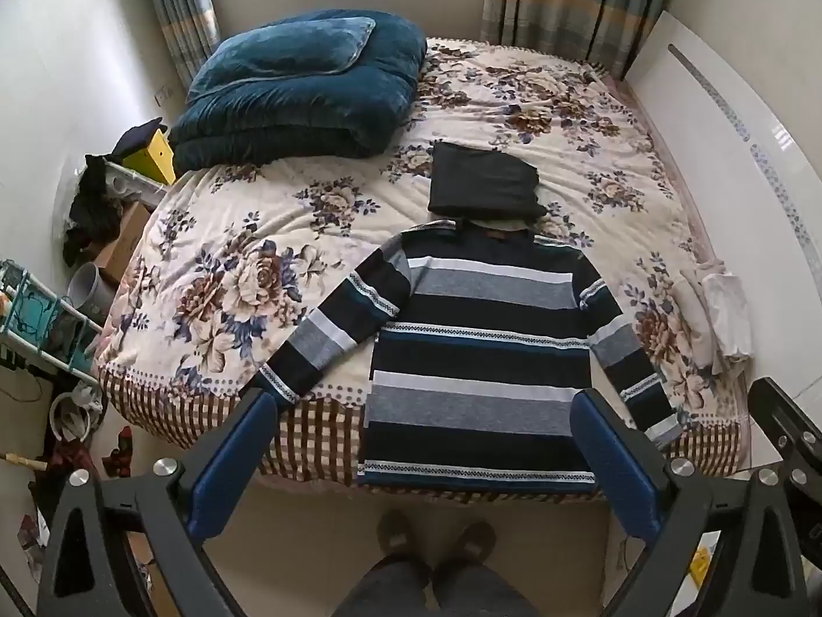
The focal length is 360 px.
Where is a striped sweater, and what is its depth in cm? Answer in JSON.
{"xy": [477, 350], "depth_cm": 79.6}
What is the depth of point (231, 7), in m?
1.511
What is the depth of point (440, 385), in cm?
75.2
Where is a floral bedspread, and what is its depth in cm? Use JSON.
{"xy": [233, 270], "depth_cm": 88.6}
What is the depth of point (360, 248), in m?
0.926
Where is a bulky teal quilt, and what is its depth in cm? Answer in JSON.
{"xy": [297, 88], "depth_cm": 93.0}
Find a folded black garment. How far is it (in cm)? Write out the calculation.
Pixel: (483, 181)
Endpoints: (430, 177), (536, 194)
Size in pixels = √((536 − 430)² + (194 − 177)²) = 107 px
Real size ≈ 31.5 cm
Distance = focal length × real size ÷ size in pixels = 360 × 31.5 ÷ 107 = 106.0 cm
